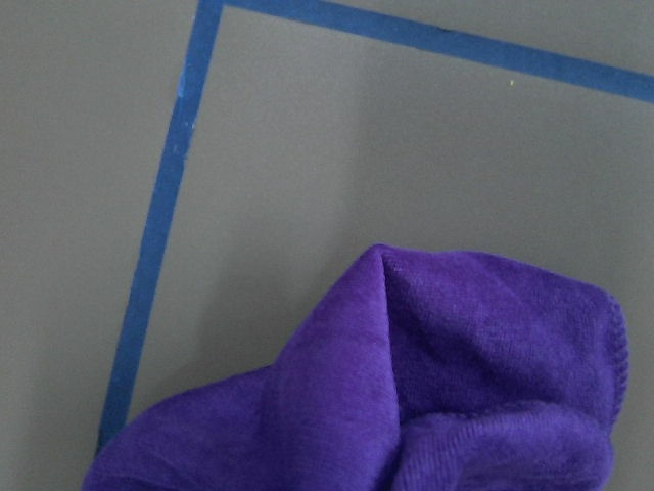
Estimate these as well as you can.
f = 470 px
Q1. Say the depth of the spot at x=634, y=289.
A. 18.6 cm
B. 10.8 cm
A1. A. 18.6 cm

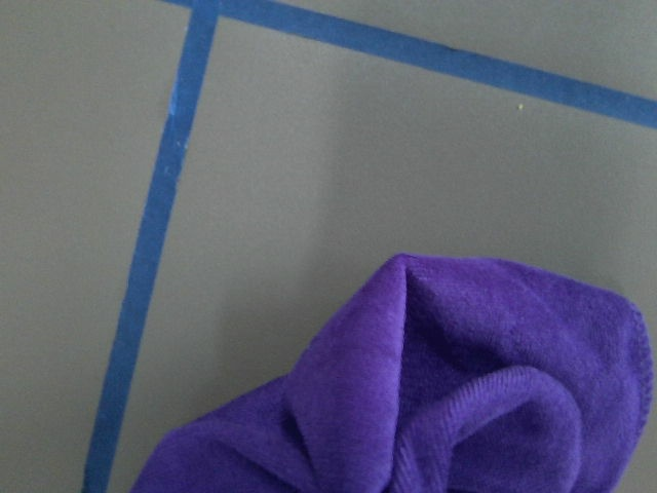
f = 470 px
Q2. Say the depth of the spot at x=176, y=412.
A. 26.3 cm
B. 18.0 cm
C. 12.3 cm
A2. B. 18.0 cm

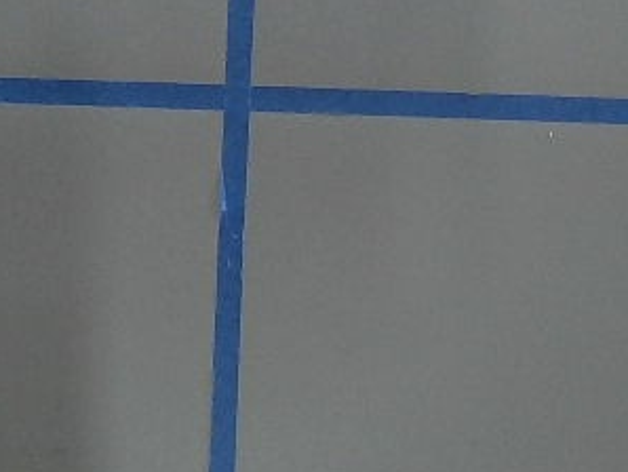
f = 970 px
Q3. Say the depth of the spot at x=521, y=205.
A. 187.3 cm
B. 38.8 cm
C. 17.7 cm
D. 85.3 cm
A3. B. 38.8 cm

